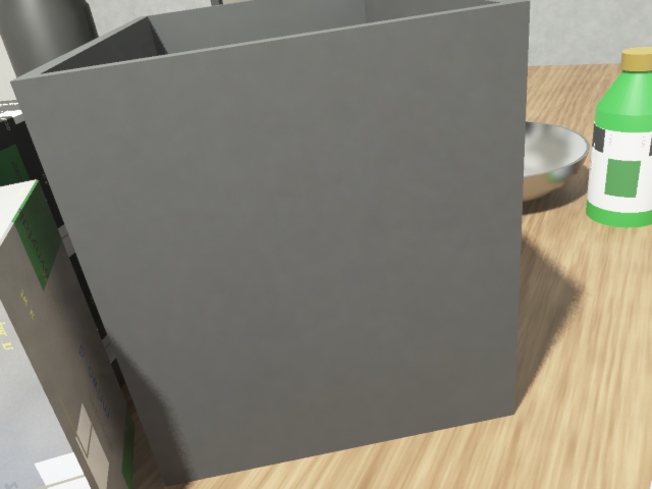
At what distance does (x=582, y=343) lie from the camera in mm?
364

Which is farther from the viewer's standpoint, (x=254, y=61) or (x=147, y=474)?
(x=147, y=474)

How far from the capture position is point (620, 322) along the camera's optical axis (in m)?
0.38

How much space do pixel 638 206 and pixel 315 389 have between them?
35.1cm

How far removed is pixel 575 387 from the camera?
33.1cm

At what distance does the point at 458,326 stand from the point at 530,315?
0.14 m

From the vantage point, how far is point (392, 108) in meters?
0.23

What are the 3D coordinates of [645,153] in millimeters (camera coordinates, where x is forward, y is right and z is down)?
(456, 263, -75)

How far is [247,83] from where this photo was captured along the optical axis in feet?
0.71

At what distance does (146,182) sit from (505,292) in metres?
0.18

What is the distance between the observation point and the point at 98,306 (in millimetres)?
250

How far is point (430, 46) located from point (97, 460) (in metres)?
0.23

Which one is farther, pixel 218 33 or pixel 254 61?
pixel 218 33

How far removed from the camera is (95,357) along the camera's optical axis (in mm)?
297

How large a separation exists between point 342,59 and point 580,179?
1.504 feet

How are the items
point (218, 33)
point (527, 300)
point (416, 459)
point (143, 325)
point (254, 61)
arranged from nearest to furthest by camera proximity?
1. point (254, 61)
2. point (143, 325)
3. point (416, 459)
4. point (527, 300)
5. point (218, 33)

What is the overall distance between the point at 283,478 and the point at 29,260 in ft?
0.56

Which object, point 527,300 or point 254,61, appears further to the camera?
point 527,300

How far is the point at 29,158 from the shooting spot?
30.5 cm

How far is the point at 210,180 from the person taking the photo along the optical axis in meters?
0.23

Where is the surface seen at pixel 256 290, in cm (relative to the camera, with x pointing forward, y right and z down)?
(25.8, -3.2, 2.2)

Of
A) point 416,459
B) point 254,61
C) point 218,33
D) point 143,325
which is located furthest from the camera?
point 218,33

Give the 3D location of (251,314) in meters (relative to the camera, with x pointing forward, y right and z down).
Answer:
(0.263, -0.036, 0.033)
